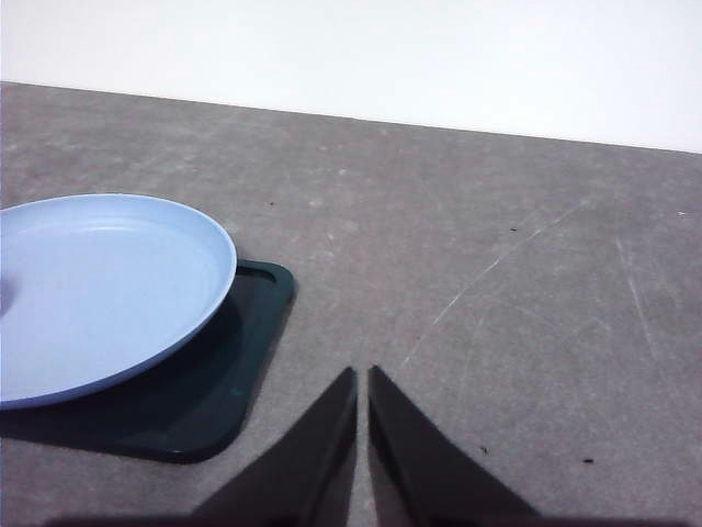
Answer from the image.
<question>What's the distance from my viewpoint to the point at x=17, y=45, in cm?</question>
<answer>69.3</answer>
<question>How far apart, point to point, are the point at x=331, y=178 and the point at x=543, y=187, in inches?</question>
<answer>9.2</answer>
